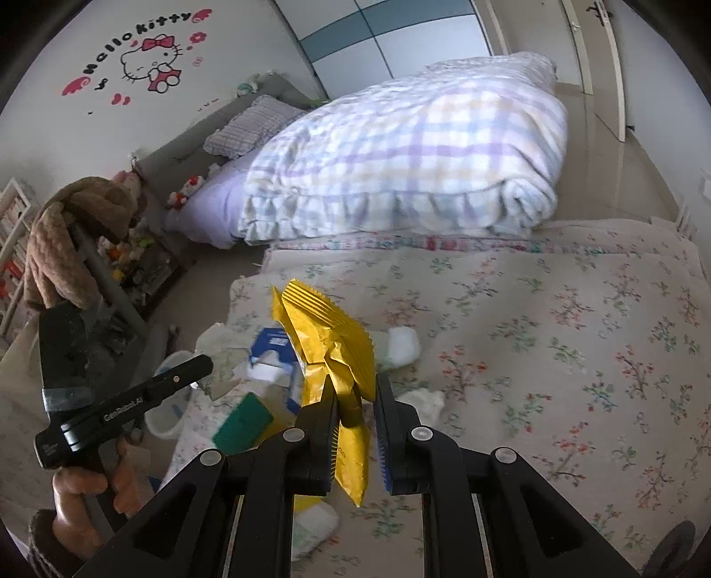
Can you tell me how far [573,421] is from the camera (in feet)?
0.569

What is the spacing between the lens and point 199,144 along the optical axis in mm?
1340

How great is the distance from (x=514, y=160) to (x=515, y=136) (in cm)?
3.0

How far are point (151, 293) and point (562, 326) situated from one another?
1.980 metres

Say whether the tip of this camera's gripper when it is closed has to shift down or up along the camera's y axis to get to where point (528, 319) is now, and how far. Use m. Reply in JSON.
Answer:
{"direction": "up", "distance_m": 0.029}

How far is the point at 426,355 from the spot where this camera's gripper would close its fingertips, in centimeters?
16.7

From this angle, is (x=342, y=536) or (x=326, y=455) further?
(x=342, y=536)

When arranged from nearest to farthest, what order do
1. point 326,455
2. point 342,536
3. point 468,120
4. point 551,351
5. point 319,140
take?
point 326,455
point 342,536
point 551,351
point 468,120
point 319,140

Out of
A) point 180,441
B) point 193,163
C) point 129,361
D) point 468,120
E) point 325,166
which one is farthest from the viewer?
point 193,163

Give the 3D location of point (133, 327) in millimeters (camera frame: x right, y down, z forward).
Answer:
(-1032, 71, 952)

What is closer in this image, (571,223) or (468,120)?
(468,120)

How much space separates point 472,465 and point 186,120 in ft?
7.522

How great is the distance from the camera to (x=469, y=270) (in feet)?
1.055

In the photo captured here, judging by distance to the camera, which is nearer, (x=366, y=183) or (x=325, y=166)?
(x=366, y=183)

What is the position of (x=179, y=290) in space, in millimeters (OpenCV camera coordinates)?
(-1122, -141, 1459)

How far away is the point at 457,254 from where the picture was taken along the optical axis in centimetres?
34.4

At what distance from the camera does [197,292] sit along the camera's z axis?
4.284ft

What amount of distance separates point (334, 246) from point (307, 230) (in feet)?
0.224

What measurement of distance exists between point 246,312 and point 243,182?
0.545m

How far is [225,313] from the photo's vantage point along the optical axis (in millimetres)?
1058

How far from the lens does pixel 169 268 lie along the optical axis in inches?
59.43

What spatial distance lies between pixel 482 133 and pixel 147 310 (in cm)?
197.0

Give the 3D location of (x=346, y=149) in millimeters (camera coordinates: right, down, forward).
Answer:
(-17, -257, 377)

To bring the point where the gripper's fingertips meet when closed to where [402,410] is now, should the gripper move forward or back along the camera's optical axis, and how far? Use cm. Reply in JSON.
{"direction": "back", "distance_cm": 4.0}

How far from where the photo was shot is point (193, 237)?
125.1 centimetres

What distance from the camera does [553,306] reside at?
0.245 meters

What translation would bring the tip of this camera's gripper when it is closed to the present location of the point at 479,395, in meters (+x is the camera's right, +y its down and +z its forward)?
(0.112, 0.040, 0.100)
